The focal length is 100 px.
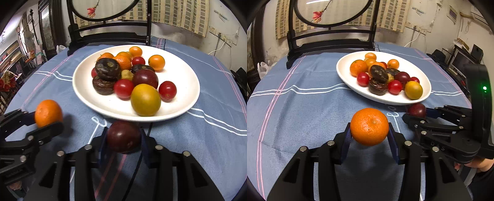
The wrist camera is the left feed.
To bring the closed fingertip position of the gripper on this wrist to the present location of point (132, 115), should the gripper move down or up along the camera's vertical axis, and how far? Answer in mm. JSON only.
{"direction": "up", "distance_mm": 23}

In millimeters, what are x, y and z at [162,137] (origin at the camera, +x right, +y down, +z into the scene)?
(52, 44, 117)

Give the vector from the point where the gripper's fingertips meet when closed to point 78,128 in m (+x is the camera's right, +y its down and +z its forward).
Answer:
(-0.070, -0.002, 0.001)

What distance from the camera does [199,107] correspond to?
0.458 ft

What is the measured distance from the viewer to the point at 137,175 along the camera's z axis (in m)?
0.090

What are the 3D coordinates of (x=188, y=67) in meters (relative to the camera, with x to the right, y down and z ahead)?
(0.149, -0.085, 0.170)

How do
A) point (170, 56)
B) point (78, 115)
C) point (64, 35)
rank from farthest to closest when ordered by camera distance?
point (64, 35) > point (170, 56) > point (78, 115)

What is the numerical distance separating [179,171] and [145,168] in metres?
0.048

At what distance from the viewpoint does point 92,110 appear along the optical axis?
5.81 inches

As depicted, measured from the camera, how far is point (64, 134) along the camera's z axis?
124 millimetres

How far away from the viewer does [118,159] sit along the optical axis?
0.337 ft

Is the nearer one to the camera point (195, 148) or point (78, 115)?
point (195, 148)

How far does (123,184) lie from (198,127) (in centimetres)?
13.9

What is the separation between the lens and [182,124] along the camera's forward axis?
12.5 centimetres

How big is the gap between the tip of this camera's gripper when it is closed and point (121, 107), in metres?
0.036

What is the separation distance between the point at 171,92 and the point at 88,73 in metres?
0.170

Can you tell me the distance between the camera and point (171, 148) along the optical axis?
0.347 ft

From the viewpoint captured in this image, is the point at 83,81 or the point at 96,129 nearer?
the point at 96,129

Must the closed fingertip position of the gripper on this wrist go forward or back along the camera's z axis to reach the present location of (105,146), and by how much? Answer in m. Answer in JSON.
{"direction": "back", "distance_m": 0.034}

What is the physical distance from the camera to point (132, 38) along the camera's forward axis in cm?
28.6

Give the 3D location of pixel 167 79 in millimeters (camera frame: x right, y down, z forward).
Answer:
(92, -56, 184)

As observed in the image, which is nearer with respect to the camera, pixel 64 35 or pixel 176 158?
pixel 176 158

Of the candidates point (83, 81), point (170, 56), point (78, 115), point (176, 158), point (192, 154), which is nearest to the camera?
point (176, 158)

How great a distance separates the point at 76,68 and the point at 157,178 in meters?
0.213

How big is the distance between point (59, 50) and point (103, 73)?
3.970 ft

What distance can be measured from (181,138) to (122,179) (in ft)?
0.313

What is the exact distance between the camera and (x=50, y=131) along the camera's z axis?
0.269 ft
